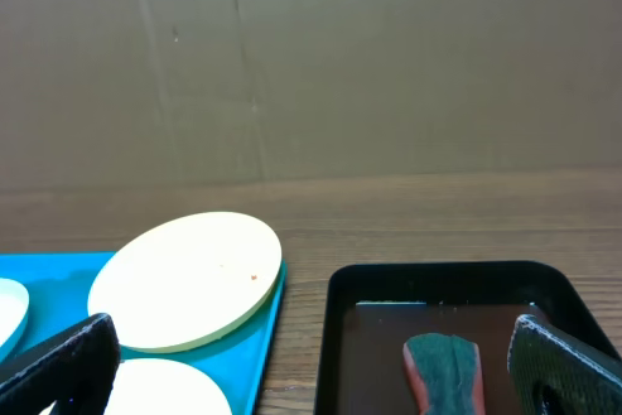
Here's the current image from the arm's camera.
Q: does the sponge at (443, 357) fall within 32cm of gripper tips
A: Yes.
